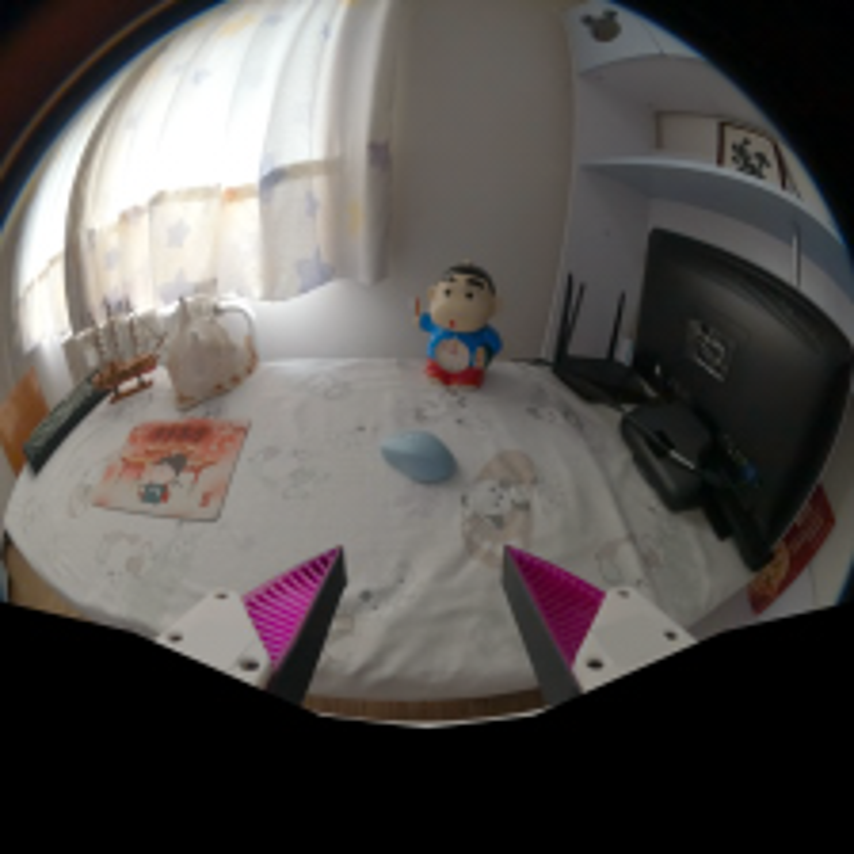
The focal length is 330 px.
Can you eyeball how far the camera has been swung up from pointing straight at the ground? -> 53°
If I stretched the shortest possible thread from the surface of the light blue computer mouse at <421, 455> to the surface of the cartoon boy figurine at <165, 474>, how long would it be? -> 29.1 centimetres
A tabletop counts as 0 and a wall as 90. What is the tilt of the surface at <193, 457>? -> 2°
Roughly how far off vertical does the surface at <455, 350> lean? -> 0°
